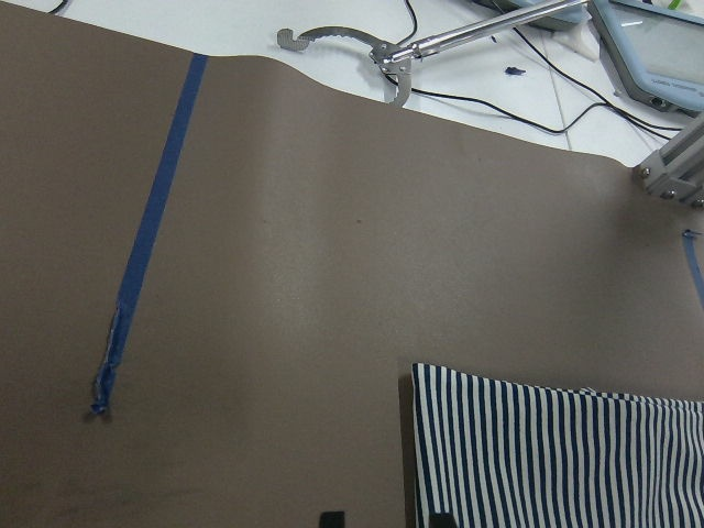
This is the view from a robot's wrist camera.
Measured from the camera, the point at (339,190) is 13.2 in away.
From the viewpoint of this photo, the point at (523,359) is 12.4 in away.
From the point at (523,359) to the point at (414,237) it is 4.0 in.
Seen from the camera, the point at (355,229) lies at a depth of 12.8 in.
Taking depth into account, the point at (88,205) and the point at (260,406) are 5.7 in apart.
The point at (348,206) and the point at (339,190) sit about 0.5 in from each other.
